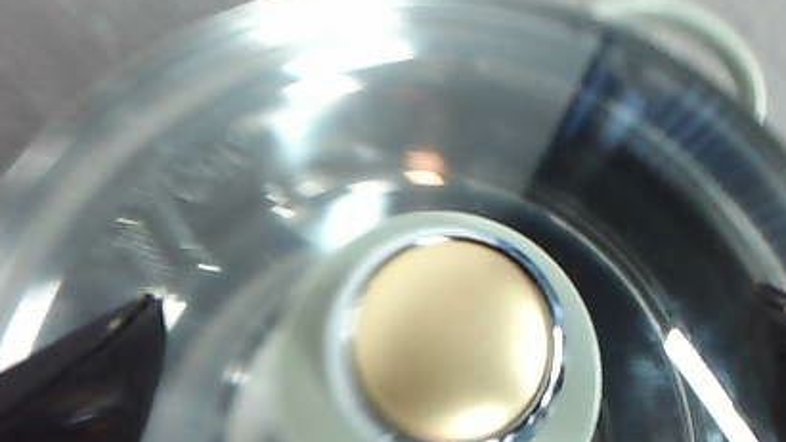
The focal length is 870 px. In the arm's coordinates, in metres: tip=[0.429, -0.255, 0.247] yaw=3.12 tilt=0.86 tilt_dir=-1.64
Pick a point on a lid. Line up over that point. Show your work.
Lid: at (450, 228)
Going straight down, the gripper lands at: (447, 376)
Offset right in the picture ≈ 0.000 m
Offset up in the picture ≈ 0.031 m
Picture right, in the arm's axes = (cos(yaw), sin(yaw)) = (cos(3.12), sin(3.12)) = (-1.000, 0.022)
Picture up, in the arm's axes = (-sin(yaw), cos(yaw)) = (-0.022, -1.000)
Move = offset right · picture right + offset up · picture up = 0.000 · (-1.000, 0.022) + 0.031 · (-0.022, -1.000) = (-0.001, -0.031) m
Target = tip + move = (0.429, -0.255) + (-0.001, -0.031) = (0.428, -0.286) m
Length of the move = √((-0.001)² + (-0.031)²) = 0.031 m
Lined up to begin with (within 0.02 m)? 0.031 ≥ 0.02, so no
